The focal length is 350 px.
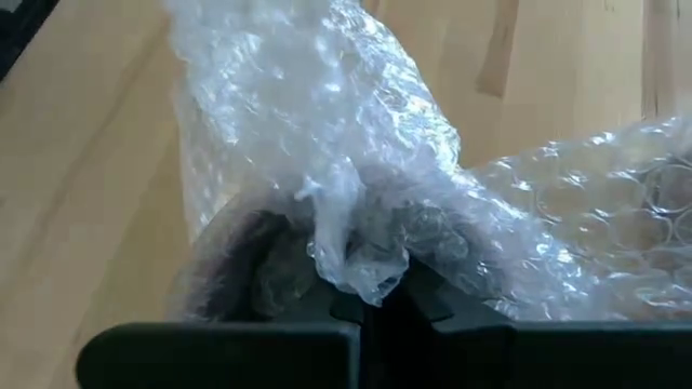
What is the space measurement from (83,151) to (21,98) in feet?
0.140

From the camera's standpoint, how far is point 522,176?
0.185 metres

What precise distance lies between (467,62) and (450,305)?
175 mm

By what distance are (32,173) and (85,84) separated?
0.164 feet

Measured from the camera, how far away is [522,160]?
0.189 metres

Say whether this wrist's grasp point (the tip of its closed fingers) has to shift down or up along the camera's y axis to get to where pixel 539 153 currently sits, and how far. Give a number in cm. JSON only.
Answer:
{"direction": "up", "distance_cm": 4.1}

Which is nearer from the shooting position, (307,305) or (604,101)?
(307,305)

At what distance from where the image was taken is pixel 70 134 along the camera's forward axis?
16.7 centimetres

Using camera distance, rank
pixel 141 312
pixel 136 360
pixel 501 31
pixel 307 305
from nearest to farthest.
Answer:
pixel 136 360 < pixel 307 305 < pixel 141 312 < pixel 501 31

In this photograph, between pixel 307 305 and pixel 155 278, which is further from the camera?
pixel 155 278

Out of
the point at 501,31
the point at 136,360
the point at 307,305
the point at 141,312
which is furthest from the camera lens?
the point at 501,31

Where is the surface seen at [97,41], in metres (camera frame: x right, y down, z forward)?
(-0.130, -0.081, 0.182)

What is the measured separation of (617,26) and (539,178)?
124 millimetres

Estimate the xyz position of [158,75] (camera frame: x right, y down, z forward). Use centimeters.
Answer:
(-9.8, -6.3, 18.2)

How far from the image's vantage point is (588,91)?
0.204 meters

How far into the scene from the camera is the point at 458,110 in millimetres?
191

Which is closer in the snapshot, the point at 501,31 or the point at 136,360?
the point at 136,360

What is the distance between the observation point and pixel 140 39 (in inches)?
7.32

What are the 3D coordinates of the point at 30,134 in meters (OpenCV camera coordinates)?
(-0.150, -0.029, 0.165)

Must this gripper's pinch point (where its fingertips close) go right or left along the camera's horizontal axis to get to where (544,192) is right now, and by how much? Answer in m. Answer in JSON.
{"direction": "right", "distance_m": 0.094}

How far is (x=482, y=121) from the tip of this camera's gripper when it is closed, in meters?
0.120

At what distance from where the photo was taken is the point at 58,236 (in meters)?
0.154

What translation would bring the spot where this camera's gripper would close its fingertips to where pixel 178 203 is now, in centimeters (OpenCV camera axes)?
(-9.0, -1.5, 5.7)

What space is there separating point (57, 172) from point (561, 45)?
281 mm

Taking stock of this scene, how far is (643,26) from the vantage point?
22.1 centimetres

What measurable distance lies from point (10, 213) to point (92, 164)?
0.038 meters

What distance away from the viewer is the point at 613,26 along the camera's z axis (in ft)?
0.717
